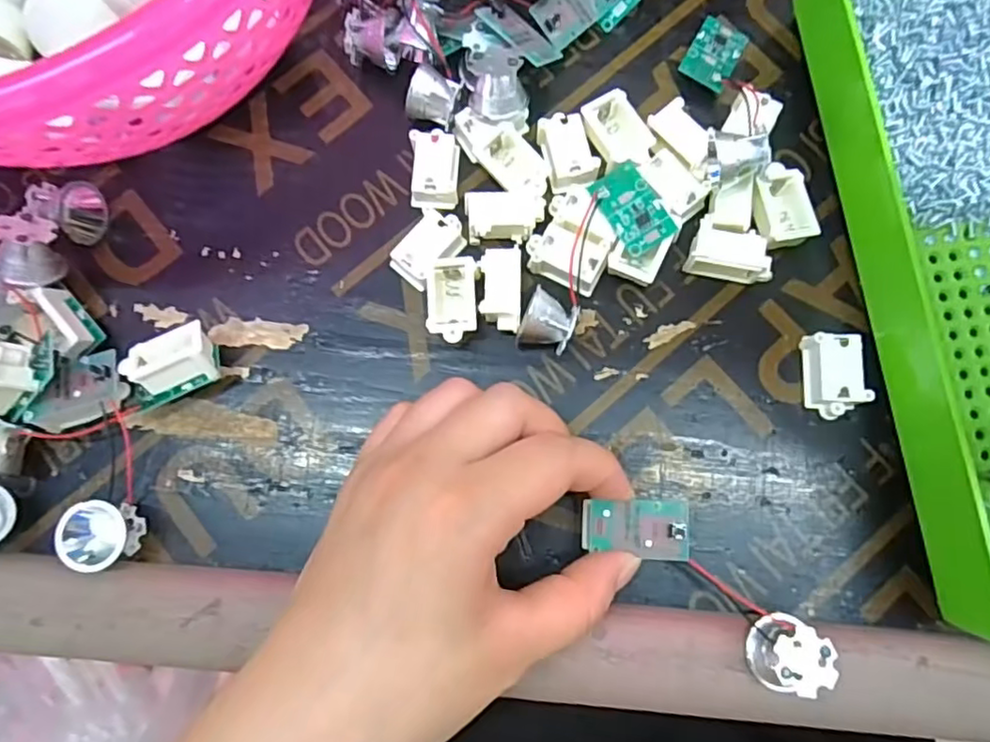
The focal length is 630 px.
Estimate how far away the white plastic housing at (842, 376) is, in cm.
22.6
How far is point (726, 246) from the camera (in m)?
0.226
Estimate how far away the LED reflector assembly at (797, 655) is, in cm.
19.9
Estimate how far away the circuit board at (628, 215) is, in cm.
22.9
